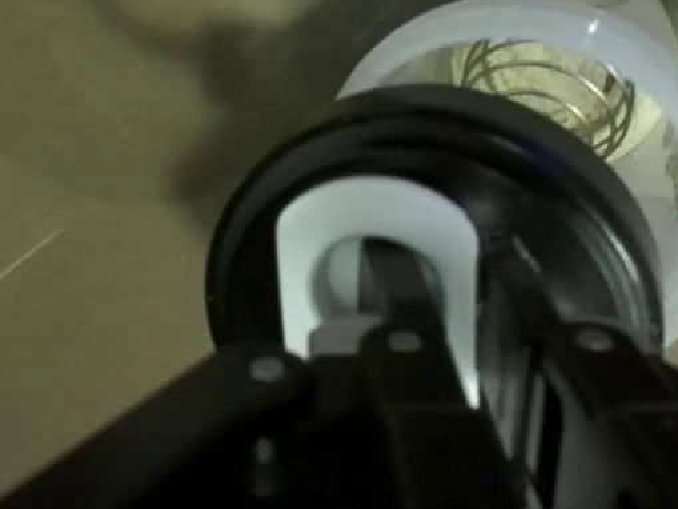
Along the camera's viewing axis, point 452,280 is 17.4cm out.
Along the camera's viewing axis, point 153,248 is 41.0cm out.
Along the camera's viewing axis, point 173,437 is 10.7cm out.
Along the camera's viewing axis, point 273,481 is 12.1cm out.
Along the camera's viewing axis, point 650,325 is 17.7cm out.
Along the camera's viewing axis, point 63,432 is 47.7cm out.
